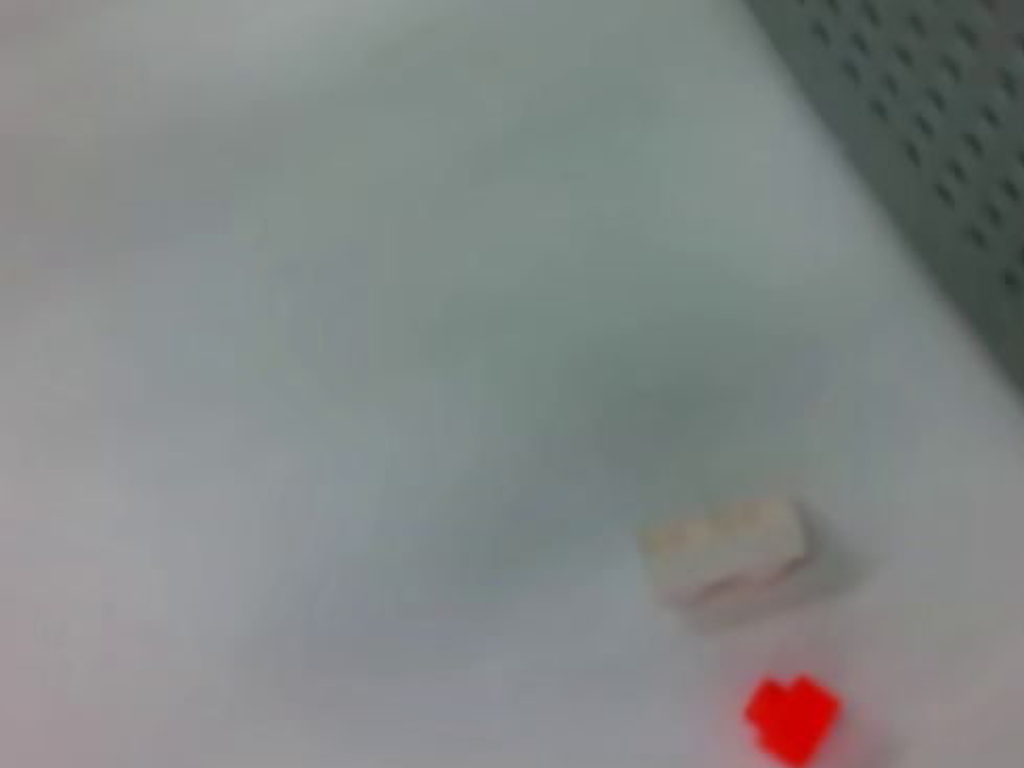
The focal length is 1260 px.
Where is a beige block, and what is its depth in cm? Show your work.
Position in the image: (723, 553)
Edge pixels: (714, 509), (745, 600)
Span in pixels = sqrt((745 - 714)**2 + (600 - 509)**2) = 96 px
Real span ~ 2.0 cm
Depth = focal length * real span / span in pixels = 1260 * 2.0 / 96 = 26.2 cm
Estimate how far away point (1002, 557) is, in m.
0.263
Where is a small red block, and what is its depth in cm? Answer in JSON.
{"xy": [792, 720], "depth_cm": 24.4}
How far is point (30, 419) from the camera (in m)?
0.288
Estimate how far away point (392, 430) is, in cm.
28.1
